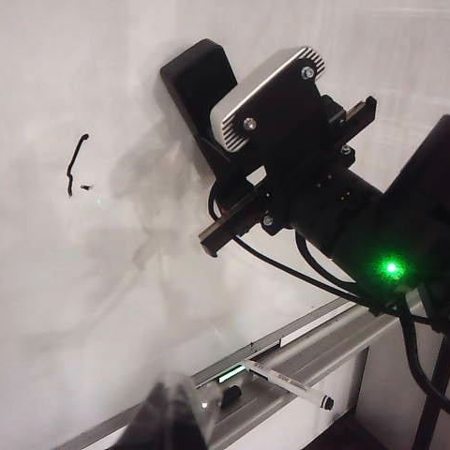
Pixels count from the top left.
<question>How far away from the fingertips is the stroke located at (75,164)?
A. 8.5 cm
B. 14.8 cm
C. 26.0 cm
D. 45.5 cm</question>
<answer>C</answer>
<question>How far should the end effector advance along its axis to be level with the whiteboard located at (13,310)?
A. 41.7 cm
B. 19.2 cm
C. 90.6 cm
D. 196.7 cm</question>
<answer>B</answer>
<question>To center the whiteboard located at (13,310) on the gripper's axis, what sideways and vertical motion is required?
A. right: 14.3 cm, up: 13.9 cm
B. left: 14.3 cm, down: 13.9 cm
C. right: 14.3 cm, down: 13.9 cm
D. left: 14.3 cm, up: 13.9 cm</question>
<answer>B</answer>
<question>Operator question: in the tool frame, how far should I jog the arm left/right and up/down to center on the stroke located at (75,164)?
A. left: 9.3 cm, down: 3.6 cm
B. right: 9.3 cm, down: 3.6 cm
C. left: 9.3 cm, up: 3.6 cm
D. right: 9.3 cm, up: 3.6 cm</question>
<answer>A</answer>
